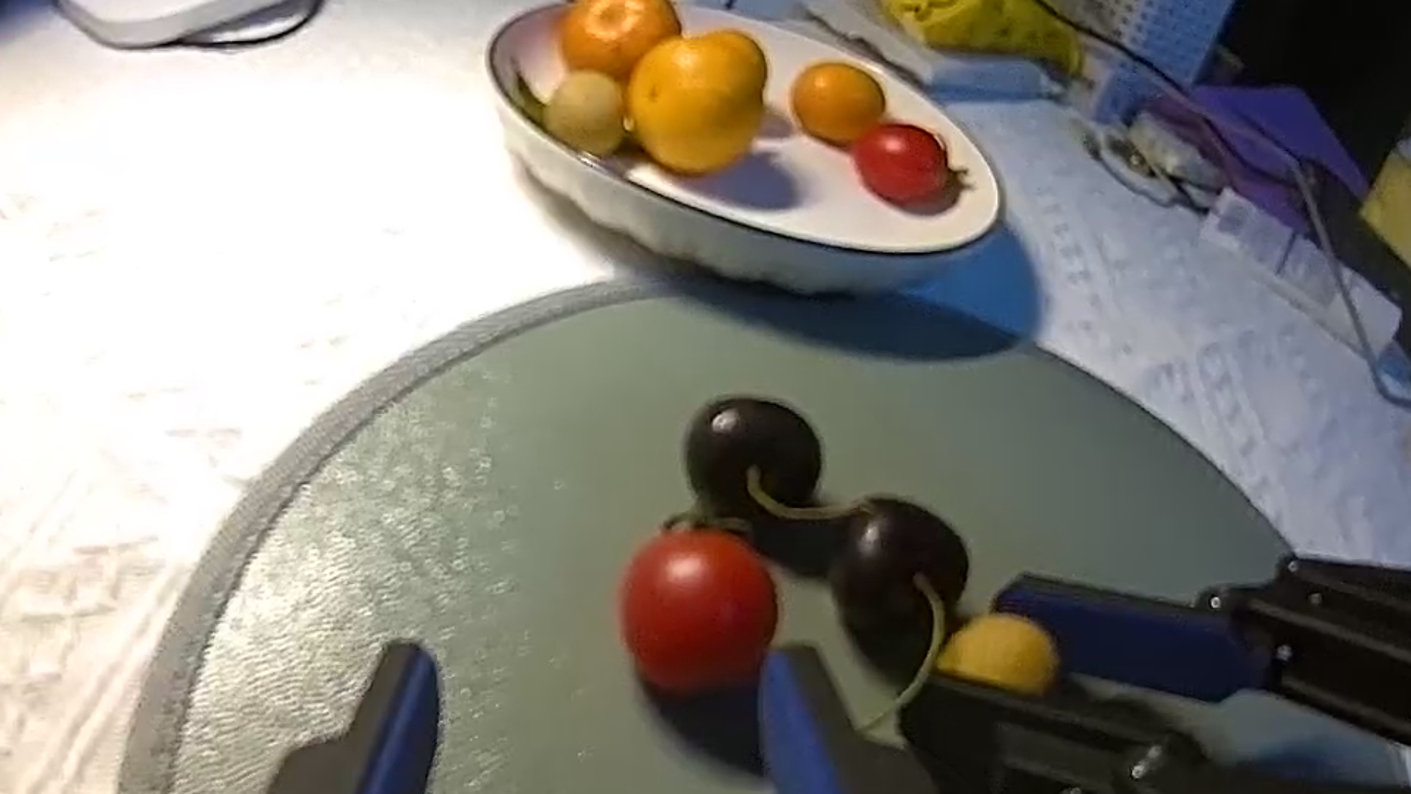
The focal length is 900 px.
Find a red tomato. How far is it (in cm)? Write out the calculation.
Pixel: (694, 596)
Endpoints: (698, 529), (698, 690)
Size in the image = 690 − 529 = 161 px
Real size ≈ 2.6 cm
Distance = focal length × real size / size in the image = 900 × 2.6 / 161 = 14.5 cm
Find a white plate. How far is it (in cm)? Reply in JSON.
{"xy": [776, 238], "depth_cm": 21.7}
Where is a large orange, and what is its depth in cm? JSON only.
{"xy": [613, 25], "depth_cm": 28.5}
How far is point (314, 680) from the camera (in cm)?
14.2
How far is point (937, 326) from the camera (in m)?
0.255
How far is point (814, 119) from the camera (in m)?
0.310
